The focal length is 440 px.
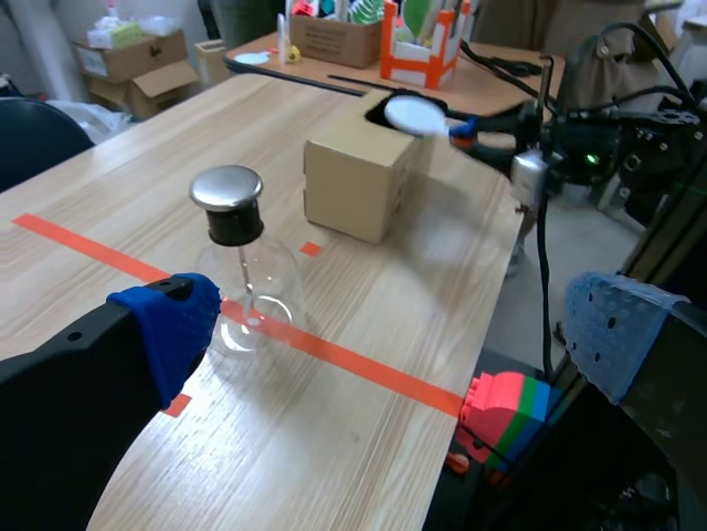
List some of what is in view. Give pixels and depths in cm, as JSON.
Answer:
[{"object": "flask", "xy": [239, 283], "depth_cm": 33.5}]

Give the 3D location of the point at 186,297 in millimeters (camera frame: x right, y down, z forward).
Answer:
(-39, 5, 100)

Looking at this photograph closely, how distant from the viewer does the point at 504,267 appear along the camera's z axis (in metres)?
0.484

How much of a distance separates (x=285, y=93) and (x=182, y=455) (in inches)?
26.33

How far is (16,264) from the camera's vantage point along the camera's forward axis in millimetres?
446

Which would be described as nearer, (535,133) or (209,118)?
(535,133)

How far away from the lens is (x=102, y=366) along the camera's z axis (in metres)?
0.076

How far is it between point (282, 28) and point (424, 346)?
0.774 meters

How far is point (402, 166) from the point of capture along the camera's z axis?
0.466 meters

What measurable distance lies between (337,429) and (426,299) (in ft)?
0.547

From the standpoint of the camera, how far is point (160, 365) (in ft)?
0.299

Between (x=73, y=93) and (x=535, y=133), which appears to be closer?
(x=535, y=133)

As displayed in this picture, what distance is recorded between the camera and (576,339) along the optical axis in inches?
4.10

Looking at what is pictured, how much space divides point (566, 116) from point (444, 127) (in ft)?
0.408

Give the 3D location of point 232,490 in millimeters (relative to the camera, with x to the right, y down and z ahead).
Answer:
(-86, 151, 300)

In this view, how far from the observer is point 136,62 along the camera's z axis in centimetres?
199.1

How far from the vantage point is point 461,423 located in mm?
343

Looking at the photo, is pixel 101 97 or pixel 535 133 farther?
pixel 101 97
